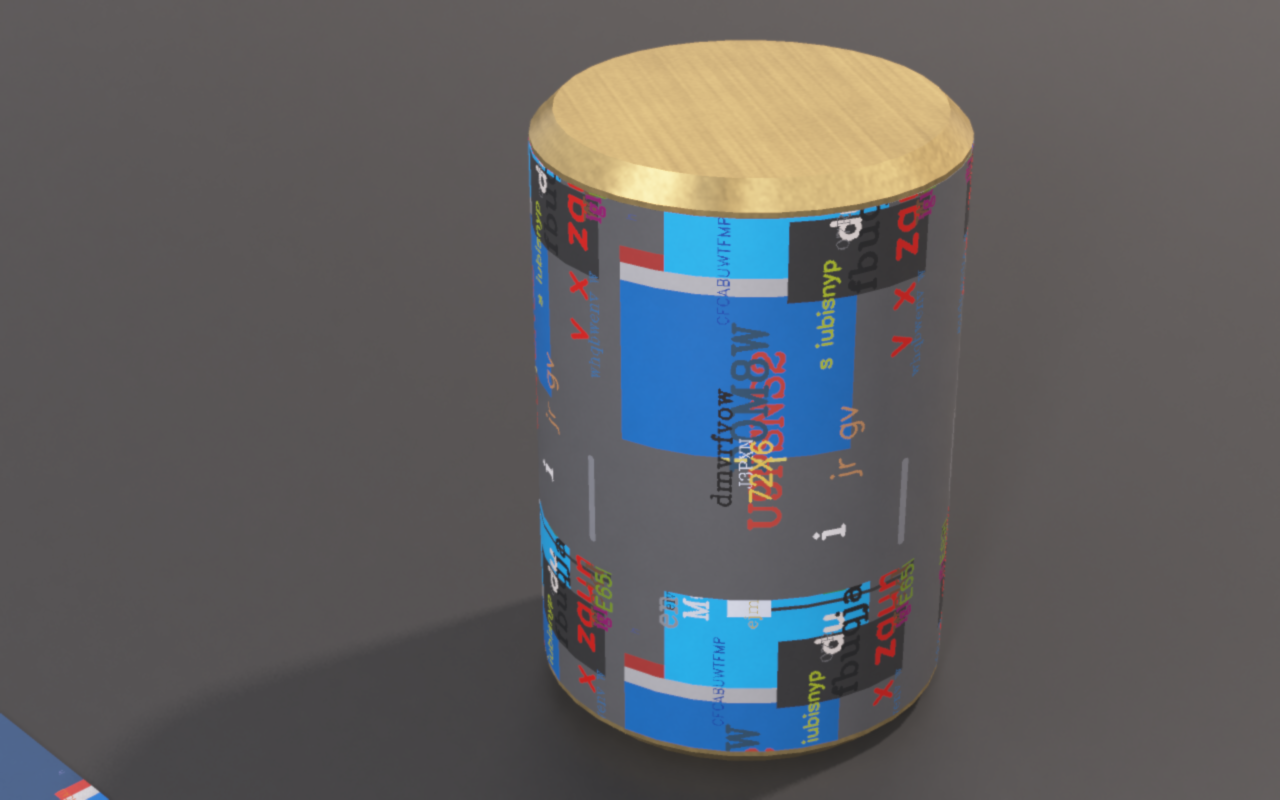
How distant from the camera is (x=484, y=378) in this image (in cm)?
52.2

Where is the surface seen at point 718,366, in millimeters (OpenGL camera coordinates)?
(12, 5, -351)

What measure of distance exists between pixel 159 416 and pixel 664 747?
172mm

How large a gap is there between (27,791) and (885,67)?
19.4 cm

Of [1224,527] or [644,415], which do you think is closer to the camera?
[644,415]

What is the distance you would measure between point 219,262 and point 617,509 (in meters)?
0.243

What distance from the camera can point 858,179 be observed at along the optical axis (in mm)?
342

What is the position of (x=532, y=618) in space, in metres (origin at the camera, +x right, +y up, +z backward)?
(-0.021, -0.042, -0.431)

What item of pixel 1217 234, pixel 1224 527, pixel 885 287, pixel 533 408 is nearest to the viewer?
pixel 885 287

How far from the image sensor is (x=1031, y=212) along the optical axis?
23.97 inches

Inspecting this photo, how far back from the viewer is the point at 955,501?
47.0 centimetres

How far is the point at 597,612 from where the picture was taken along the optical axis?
0.384 metres

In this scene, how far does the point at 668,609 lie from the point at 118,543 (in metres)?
0.140

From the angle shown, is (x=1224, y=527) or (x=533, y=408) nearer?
(x=1224, y=527)

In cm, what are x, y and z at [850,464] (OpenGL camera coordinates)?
(3.4, -1.1, -36.2)

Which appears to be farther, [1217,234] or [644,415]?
[1217,234]

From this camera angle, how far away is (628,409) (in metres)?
0.360

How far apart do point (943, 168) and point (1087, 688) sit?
11.2cm

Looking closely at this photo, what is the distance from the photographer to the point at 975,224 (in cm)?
60.2

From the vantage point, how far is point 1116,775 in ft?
1.267

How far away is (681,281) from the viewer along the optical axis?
1.133 ft

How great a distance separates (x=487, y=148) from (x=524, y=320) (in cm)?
11.9

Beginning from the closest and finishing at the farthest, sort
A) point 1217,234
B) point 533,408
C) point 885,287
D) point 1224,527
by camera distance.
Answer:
point 885,287
point 1224,527
point 533,408
point 1217,234
